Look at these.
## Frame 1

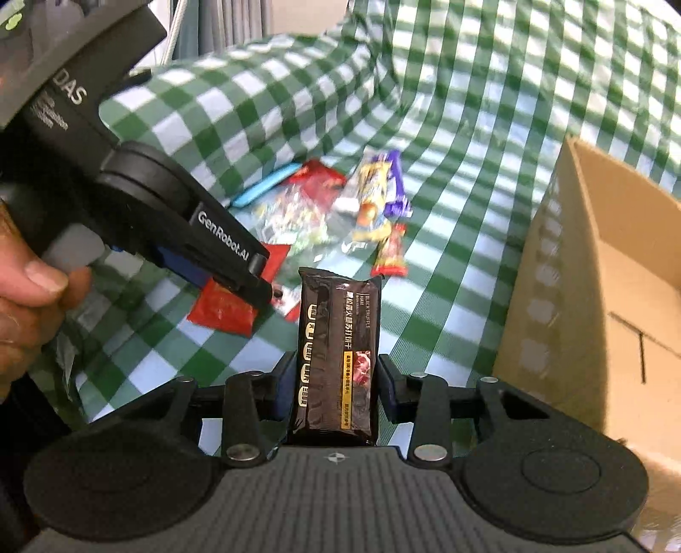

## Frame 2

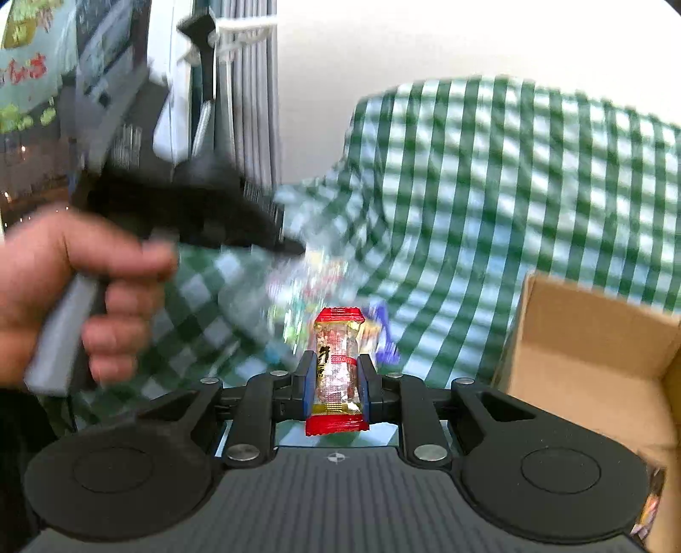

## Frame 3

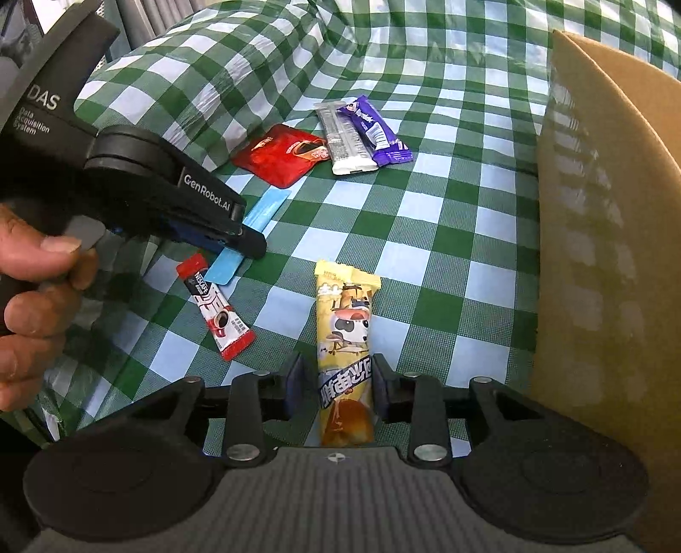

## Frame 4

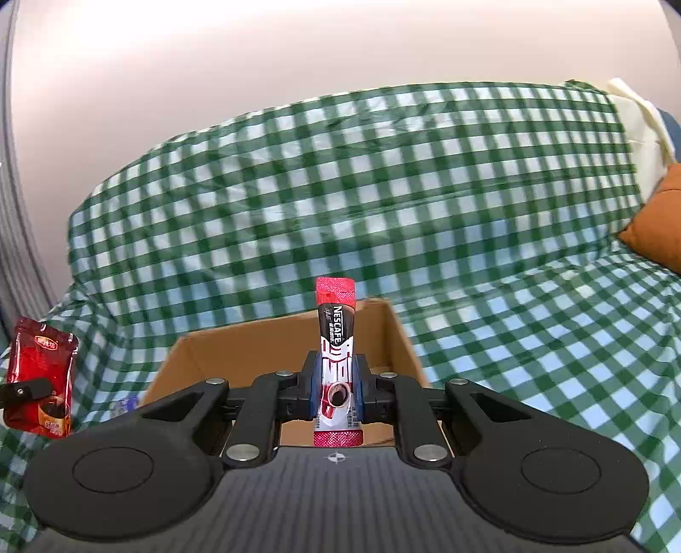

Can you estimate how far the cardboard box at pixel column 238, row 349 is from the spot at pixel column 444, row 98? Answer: 59.2 centimetres
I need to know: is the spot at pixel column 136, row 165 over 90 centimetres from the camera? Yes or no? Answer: no
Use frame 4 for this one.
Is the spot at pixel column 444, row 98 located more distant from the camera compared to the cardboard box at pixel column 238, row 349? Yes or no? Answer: yes
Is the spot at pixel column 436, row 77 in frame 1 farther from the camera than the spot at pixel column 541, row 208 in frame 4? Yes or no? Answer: no
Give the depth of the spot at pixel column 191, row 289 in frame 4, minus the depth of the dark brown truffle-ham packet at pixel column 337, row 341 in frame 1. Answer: 45.1 centimetres
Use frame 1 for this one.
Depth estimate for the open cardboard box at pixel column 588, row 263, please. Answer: 11.9 centimetres
